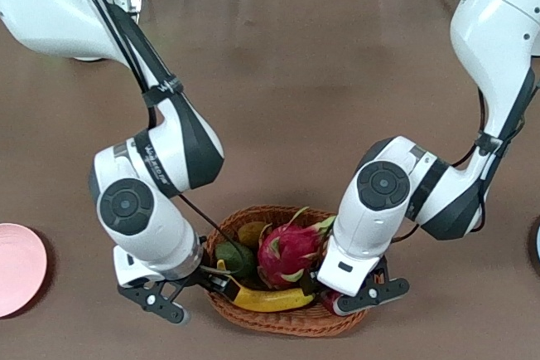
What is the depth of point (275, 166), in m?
1.190
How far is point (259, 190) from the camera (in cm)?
117.0
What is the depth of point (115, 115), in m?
1.242
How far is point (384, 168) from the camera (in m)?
0.701
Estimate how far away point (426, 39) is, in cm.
130.5
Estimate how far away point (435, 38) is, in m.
1.307
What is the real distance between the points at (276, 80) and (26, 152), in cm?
57.8
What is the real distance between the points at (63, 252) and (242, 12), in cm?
70.0
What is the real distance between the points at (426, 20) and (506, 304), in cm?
70.4
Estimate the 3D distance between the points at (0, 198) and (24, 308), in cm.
26.0
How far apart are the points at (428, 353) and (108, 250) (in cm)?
67.6
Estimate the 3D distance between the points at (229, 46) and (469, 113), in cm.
58.2
